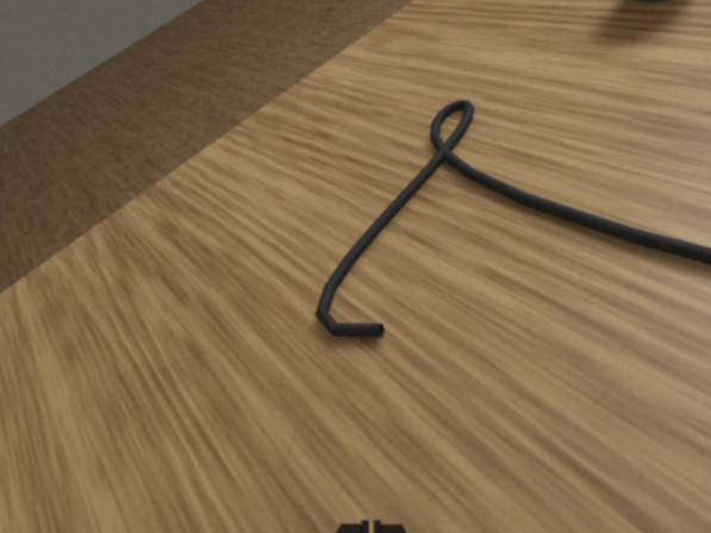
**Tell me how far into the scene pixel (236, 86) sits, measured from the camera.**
262.2 cm

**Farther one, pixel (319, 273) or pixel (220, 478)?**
Pixel (319, 273)

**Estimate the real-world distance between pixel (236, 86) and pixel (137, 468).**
269.2 cm

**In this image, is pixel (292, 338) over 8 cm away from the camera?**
Yes

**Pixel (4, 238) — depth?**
234.7 cm

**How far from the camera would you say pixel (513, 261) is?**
15.2 cm

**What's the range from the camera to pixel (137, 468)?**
14.8 cm

